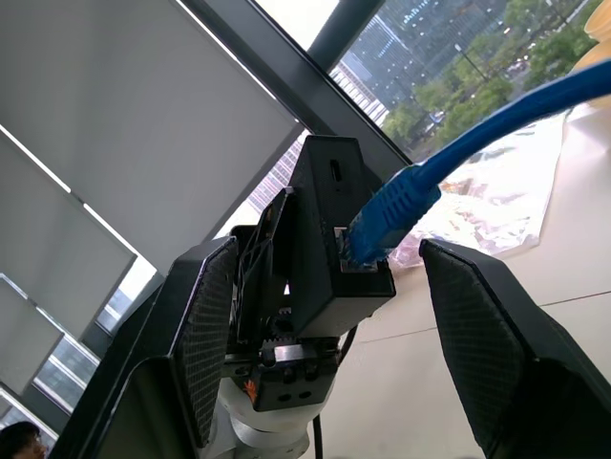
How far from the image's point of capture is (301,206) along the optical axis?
14.2cm

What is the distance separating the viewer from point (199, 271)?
0.074 meters

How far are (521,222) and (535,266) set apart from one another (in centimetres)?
8.0

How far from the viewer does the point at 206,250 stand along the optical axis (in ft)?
0.279

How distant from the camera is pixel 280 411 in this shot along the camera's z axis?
0.656 ft

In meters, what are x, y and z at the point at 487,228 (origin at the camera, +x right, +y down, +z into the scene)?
(0.236, -0.001, 0.472)

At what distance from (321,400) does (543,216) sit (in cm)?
36.3

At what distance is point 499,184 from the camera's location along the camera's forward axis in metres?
0.509

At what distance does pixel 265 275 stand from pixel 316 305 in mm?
38

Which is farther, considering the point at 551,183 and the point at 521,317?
the point at 551,183

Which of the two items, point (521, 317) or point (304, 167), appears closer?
point (521, 317)

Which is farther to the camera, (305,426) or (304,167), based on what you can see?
(305,426)

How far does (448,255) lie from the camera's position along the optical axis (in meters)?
0.085

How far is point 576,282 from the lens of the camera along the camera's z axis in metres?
0.320

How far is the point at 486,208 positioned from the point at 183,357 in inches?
20.01

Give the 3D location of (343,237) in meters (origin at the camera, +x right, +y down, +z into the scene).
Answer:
(0.013, 0.003, 0.115)

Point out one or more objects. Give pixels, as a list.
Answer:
- blue Ethernet cable [496, 120]

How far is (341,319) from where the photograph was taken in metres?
0.129
